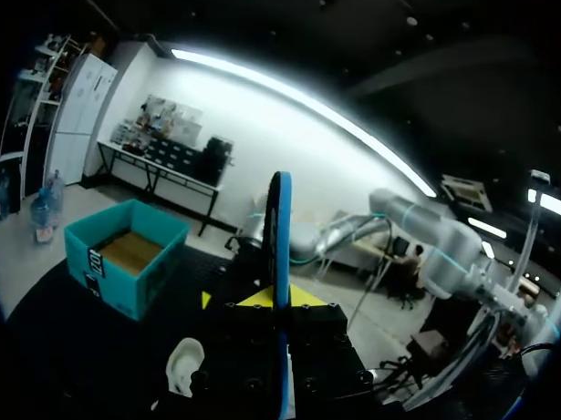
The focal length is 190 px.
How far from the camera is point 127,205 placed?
1.905 ft

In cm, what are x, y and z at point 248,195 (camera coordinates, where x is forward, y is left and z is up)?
(308.4, 51.6, 23.6)

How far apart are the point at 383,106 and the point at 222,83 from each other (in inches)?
110.99

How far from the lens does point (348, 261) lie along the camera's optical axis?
3867mm

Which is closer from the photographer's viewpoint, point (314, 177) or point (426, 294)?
point (314, 177)

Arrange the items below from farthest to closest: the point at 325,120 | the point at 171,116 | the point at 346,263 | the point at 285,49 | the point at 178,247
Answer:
the point at 346,263 → the point at 325,120 → the point at 171,116 → the point at 285,49 → the point at 178,247

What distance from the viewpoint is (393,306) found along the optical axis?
2.910m

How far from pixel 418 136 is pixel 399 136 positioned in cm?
44.6

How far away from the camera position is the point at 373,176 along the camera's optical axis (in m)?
3.470

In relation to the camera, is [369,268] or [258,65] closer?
[258,65]

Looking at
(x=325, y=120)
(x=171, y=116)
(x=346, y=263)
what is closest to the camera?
(x=171, y=116)

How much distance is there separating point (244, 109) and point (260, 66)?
77.3 cm

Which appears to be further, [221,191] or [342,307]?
[221,191]

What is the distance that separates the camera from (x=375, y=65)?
173.4 centimetres

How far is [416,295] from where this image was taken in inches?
140.01

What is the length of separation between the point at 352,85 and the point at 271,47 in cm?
139.5

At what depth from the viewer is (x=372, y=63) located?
1856 millimetres

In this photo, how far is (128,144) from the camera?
2.243 metres

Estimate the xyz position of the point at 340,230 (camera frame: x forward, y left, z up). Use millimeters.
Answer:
(570, -185, -61)

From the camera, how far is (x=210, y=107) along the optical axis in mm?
2653

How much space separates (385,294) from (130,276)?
4327 mm

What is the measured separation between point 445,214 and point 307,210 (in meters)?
3.666

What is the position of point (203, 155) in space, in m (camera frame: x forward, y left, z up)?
(2.456, 1.065, 0.761)
